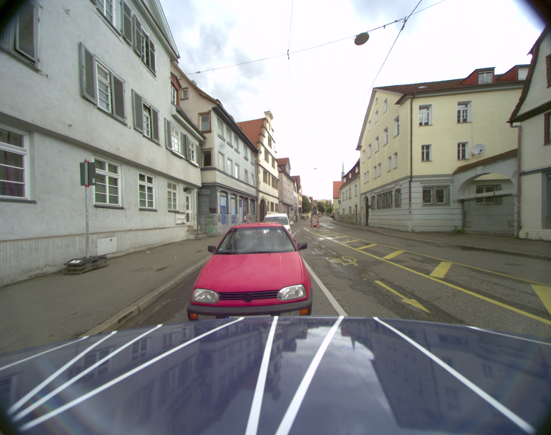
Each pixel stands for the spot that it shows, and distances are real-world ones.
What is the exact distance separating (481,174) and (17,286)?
63.5 ft

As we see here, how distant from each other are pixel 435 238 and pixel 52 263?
15.5 meters

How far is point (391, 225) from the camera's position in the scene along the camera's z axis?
1668 cm

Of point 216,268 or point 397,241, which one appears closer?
point 216,268

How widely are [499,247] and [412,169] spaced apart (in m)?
10.3

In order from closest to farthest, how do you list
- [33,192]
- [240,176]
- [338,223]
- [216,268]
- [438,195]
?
[216,268]
[33,192]
[438,195]
[240,176]
[338,223]

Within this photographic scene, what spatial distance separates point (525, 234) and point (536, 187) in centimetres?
219

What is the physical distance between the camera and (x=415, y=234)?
40.9 feet

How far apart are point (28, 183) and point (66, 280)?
2.47 meters

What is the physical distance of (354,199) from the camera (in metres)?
22.8

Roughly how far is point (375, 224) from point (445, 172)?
5.99m

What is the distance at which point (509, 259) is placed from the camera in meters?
6.43

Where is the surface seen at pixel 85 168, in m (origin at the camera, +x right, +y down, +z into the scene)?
(-5.11, -1.36, 5.18)

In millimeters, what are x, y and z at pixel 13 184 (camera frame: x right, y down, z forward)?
(-6142, -825, 4517)

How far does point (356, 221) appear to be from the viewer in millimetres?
21810

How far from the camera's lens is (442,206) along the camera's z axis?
16.4 meters

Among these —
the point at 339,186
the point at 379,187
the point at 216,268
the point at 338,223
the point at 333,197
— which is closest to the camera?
the point at 216,268

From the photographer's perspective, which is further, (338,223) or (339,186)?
(339,186)

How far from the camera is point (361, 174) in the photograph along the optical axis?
20132 mm

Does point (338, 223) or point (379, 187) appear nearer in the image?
point (379, 187)

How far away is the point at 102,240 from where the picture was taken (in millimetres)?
6405

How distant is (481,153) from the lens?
1126cm

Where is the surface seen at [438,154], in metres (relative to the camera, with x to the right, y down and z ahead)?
(13.09, -5.26, 15.67)
